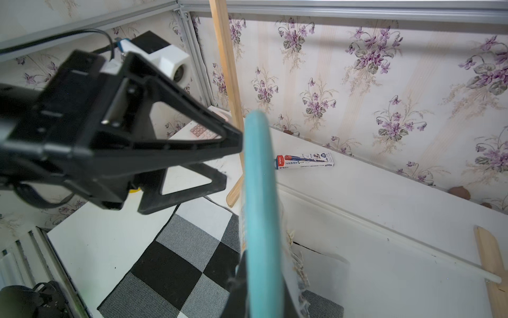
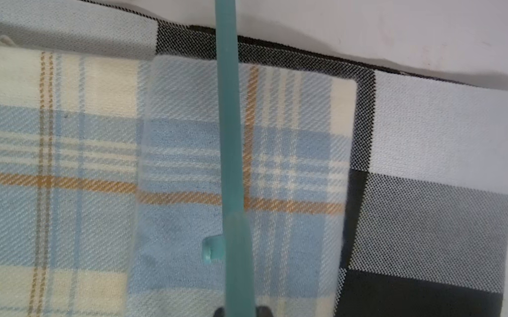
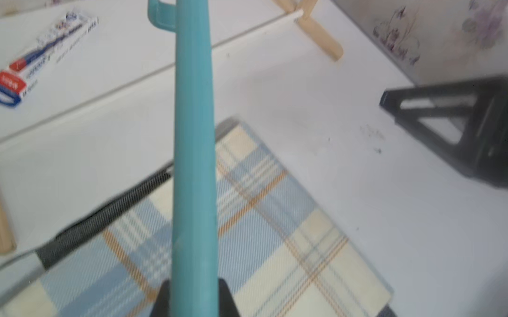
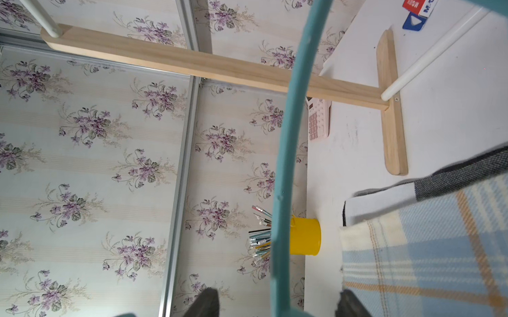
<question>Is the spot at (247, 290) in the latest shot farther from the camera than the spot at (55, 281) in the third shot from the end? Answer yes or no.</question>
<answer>yes</answer>
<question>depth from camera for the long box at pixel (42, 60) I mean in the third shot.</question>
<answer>41.0 cm</answer>
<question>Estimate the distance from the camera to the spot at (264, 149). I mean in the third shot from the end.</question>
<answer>21.7 cm</answer>
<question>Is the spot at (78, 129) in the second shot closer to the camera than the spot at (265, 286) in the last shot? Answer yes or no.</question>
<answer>yes</answer>
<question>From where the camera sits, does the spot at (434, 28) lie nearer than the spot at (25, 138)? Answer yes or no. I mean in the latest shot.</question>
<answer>yes</answer>
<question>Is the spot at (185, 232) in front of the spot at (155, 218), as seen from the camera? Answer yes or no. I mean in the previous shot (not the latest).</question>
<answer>yes</answer>
